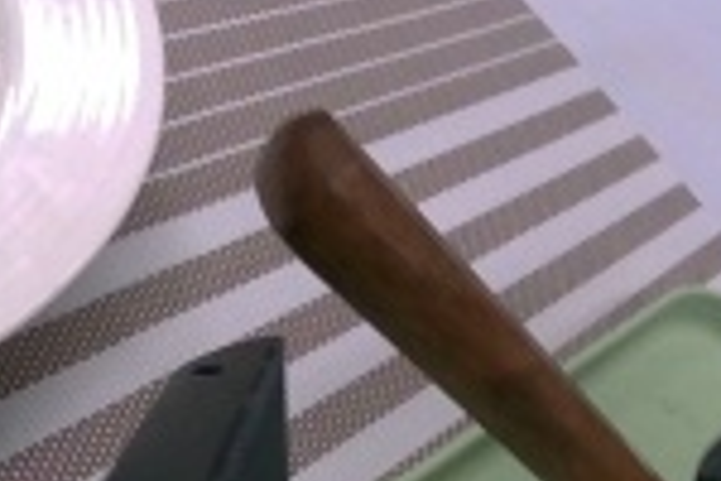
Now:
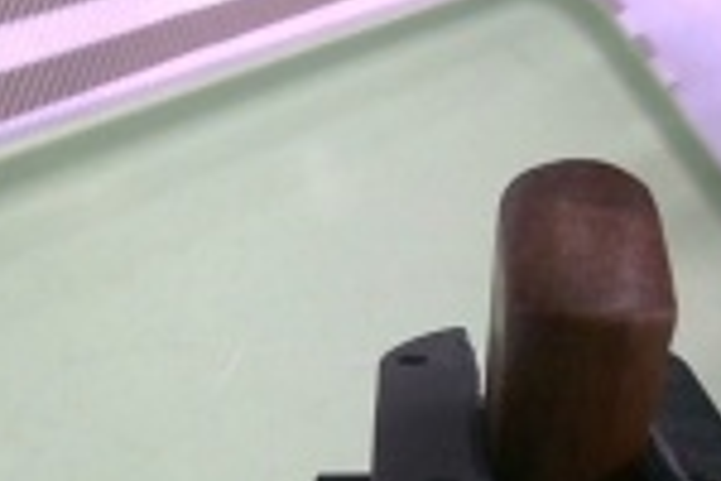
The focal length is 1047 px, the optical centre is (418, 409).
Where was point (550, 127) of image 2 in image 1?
out of view
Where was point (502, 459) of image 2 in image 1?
on the gripper
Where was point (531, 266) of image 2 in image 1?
moved
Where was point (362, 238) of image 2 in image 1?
out of view
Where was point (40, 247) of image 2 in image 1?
out of view
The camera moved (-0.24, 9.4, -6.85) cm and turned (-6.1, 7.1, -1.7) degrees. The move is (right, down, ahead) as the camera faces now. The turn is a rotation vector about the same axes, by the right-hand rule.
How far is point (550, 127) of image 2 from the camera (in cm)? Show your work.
Same point in image 1: out of view, so can't triangulate
Depth by eye ≈ 36.6 cm
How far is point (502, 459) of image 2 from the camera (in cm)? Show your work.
Same point in image 1: it moves with the camera, so can't triangulate
Depth by eye ≈ 8.8 cm
